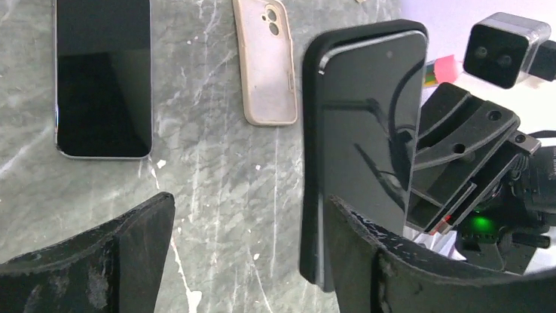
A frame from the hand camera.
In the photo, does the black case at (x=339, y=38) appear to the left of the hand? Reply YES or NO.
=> NO
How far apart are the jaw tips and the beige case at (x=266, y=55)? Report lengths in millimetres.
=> Approximately 267mm
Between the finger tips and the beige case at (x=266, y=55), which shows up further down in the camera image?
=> The finger tips
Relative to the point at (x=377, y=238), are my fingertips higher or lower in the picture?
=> Higher
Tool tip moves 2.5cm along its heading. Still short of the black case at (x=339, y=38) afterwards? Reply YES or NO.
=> YES
